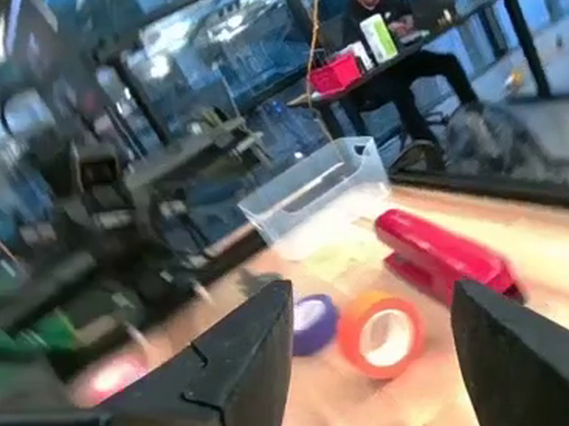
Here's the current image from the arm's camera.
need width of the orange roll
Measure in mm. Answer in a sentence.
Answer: For the orange roll, the width is 62 millimeters.
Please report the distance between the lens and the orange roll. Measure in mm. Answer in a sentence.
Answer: The z-distance from the camera to the orange roll is 368 millimeters.
